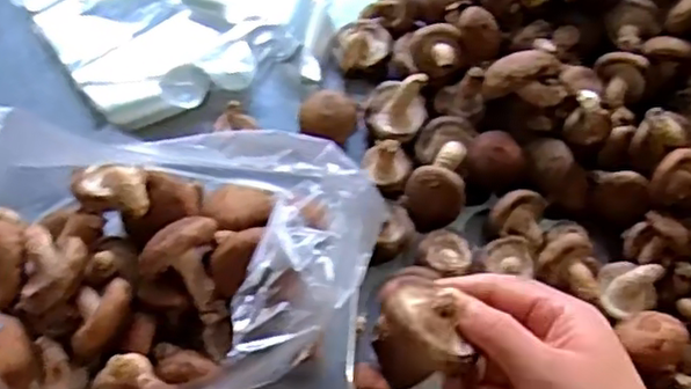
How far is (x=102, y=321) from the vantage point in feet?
1.348

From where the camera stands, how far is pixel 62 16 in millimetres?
663

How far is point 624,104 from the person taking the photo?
2.018 ft

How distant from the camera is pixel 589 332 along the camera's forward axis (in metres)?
0.344

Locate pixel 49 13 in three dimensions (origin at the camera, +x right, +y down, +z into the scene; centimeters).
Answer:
(-26.5, -16.2, 66.6)

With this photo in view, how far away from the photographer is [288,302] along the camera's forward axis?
377 mm

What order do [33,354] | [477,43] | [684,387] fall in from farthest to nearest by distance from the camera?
[477,43]
[684,387]
[33,354]

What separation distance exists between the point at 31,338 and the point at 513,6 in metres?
0.461

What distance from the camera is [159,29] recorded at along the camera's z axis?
2.183 feet

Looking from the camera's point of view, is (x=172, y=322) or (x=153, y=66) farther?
(x=153, y=66)

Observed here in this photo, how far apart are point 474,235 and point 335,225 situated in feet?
0.703

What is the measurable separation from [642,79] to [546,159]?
101 mm

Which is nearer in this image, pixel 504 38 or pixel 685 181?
pixel 685 181

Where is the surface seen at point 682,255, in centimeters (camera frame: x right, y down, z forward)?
(24.8, 4.5, 57.0)

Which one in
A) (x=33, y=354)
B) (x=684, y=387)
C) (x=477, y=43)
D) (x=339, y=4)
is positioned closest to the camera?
(x=33, y=354)

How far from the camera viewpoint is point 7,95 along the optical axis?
0.638 meters

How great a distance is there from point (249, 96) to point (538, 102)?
0.801 feet

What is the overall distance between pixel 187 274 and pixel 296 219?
69mm

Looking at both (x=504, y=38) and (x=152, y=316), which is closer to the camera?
(x=152, y=316)

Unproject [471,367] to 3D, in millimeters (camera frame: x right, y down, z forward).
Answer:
(58, 81, 357)

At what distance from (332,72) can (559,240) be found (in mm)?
250

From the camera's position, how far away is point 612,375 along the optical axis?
333 mm

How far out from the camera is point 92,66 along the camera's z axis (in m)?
0.649
